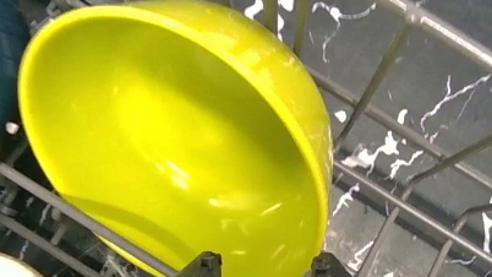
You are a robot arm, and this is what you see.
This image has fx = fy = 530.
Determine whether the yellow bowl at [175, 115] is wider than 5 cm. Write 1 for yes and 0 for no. 1
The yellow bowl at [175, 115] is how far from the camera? The camera is 21.4 cm from the yellow bowl at [175, 115].
